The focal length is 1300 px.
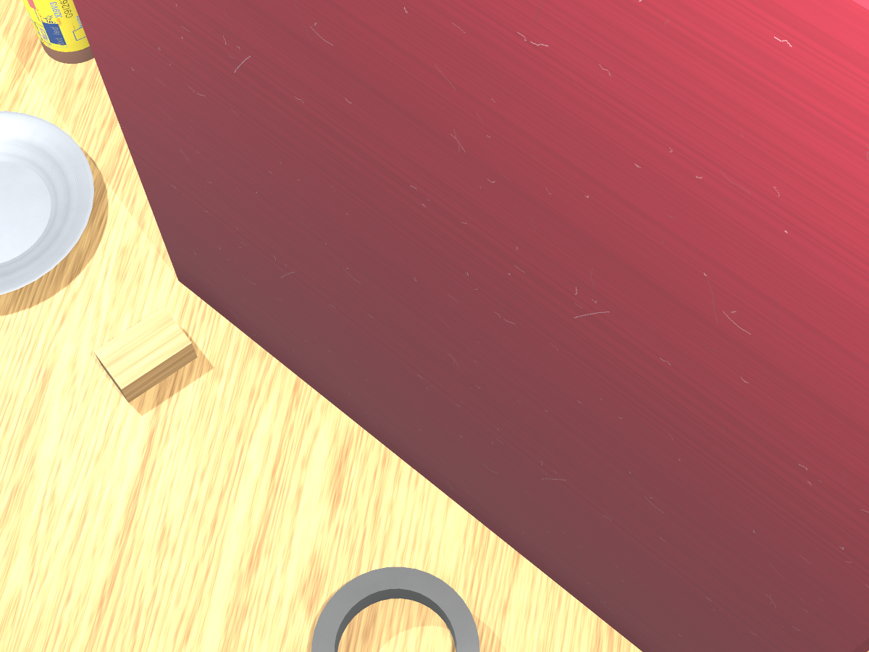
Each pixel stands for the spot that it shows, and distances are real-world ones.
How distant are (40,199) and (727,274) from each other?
671mm

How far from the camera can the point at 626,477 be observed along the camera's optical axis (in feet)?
2.069

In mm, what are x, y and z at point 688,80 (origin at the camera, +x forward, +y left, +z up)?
(376, -74, 71)

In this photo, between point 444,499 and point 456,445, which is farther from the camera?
point 444,499

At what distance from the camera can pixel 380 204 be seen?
0.594 metres

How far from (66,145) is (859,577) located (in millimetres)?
678

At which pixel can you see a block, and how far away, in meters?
(145, 354), 0.895 meters

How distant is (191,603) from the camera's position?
33.13 inches

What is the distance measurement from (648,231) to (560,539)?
0.360 metres

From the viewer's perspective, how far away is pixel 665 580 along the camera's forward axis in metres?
0.699

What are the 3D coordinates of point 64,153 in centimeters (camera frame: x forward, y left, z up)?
(97.9, 27.9, 13.0)

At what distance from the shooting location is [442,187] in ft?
1.764

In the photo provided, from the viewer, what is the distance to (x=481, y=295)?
0.590 m

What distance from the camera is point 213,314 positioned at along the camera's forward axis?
36.82 inches

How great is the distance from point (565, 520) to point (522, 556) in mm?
121

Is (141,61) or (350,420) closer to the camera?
(141,61)

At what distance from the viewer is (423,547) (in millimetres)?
858
